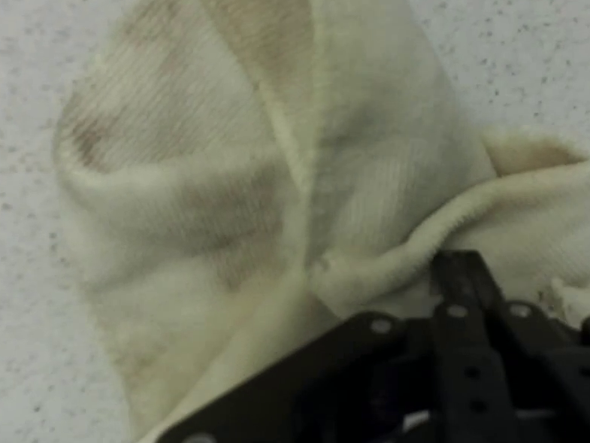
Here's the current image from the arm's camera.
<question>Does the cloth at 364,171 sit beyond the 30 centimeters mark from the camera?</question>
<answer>Nope</answer>
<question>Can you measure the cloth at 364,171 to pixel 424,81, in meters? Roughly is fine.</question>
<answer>0.03 meters</answer>
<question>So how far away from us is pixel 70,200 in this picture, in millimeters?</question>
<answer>171 millimeters</answer>
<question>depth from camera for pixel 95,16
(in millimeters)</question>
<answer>164 millimeters</answer>
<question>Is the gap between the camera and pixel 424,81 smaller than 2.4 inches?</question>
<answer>Nope</answer>
